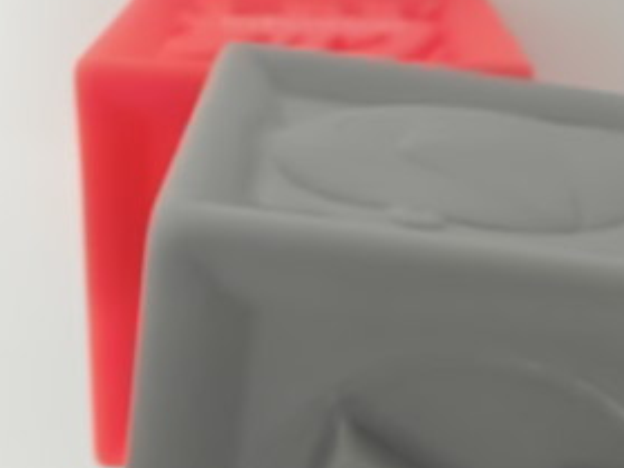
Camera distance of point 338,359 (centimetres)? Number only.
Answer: 8.4
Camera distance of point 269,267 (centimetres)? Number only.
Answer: 8.1
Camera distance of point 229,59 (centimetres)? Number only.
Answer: 11.8
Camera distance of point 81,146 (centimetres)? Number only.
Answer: 13.5
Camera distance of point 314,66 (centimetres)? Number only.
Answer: 12.1
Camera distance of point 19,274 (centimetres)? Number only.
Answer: 19.5
